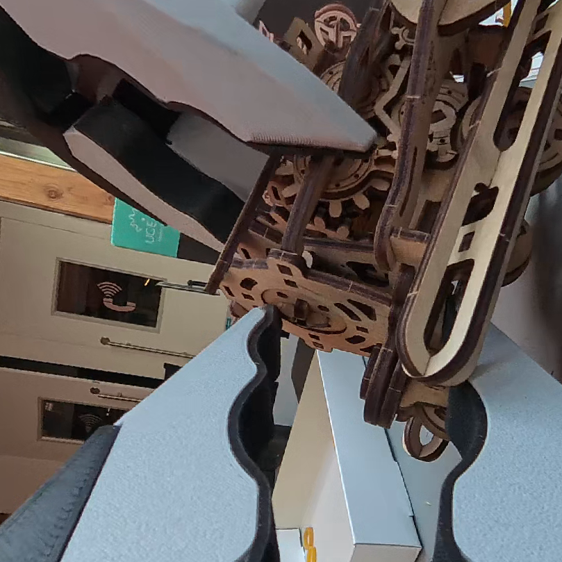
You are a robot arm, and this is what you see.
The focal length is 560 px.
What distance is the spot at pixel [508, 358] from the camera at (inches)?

4.0

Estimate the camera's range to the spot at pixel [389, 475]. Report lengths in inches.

10.7

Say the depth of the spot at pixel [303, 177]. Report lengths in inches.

5.2

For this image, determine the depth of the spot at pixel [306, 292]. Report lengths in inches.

5.3

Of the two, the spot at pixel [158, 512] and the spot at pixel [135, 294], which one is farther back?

spot at pixel [135, 294]

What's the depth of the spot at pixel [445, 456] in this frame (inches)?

9.2

